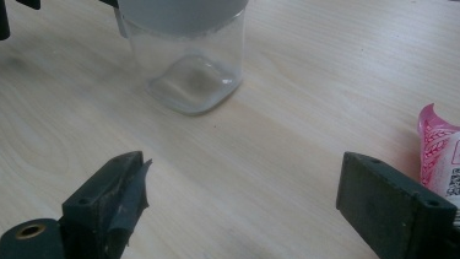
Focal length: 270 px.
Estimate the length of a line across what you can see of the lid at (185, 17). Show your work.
True size ≈ 6.6 cm
Endpoints: (124, 17), (231, 17)
Size in pixels = 231 - 124 = 107 px
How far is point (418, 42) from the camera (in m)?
0.267
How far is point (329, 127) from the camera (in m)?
0.200
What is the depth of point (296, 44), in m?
0.267
